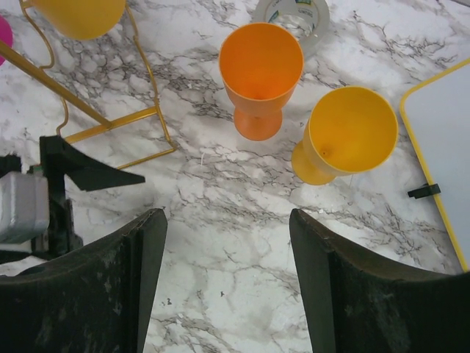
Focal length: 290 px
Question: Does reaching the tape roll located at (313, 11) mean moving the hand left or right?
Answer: right

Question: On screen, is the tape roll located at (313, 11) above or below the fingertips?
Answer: above

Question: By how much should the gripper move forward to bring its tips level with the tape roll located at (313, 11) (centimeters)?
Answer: 38.4

